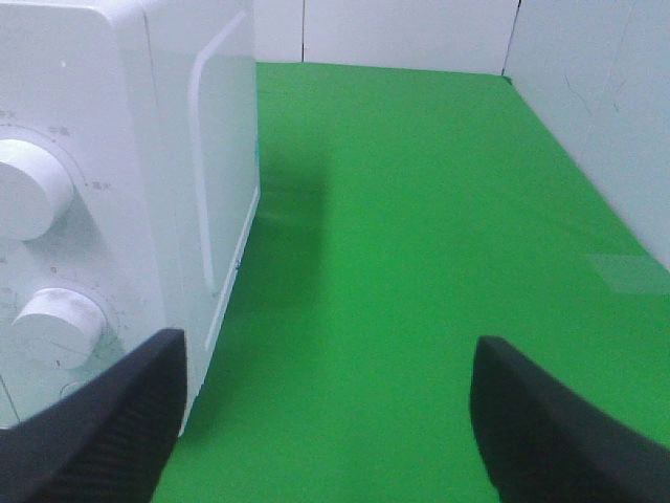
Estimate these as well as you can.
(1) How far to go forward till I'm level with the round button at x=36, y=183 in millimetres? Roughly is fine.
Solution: 95 mm or so.
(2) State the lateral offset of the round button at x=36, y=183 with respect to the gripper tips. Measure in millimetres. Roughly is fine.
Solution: From here, 112 mm to the left.
